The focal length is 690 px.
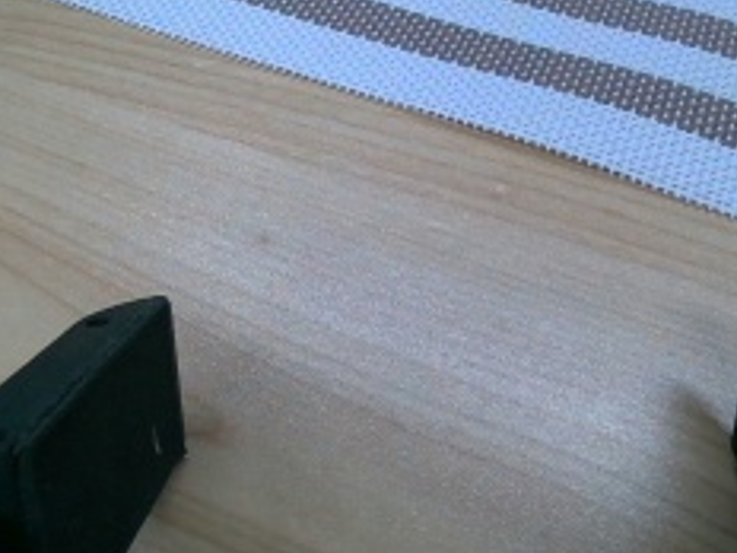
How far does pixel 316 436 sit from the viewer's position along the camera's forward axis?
0.102m

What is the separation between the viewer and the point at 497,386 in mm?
105

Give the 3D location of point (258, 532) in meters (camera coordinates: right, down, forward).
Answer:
(-0.015, 0.036, 0.096)

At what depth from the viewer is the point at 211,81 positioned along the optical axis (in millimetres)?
138

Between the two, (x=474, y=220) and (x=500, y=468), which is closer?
(x=500, y=468)

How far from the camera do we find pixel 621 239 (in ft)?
0.384

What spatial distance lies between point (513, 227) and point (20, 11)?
114mm

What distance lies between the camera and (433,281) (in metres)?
0.115

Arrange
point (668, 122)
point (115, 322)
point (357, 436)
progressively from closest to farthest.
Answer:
point (115, 322) < point (357, 436) < point (668, 122)

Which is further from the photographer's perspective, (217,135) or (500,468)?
(217,135)

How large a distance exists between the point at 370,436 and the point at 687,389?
4.9 cm

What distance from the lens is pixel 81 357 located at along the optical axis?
0.072m

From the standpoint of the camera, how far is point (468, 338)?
0.109 metres

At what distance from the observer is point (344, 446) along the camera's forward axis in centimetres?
10.1

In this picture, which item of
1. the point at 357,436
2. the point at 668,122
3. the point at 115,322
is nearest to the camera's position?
the point at 115,322

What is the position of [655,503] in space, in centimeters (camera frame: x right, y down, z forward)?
(4.1, 3.2, 9.6)

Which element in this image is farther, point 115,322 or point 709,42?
point 709,42

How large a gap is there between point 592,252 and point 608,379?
2.3 cm

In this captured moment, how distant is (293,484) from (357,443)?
0.035 ft

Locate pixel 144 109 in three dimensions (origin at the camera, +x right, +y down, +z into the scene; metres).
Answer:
(-0.043, -0.032, 0.135)

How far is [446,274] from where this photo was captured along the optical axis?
115mm

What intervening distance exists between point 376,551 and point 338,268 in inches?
1.79
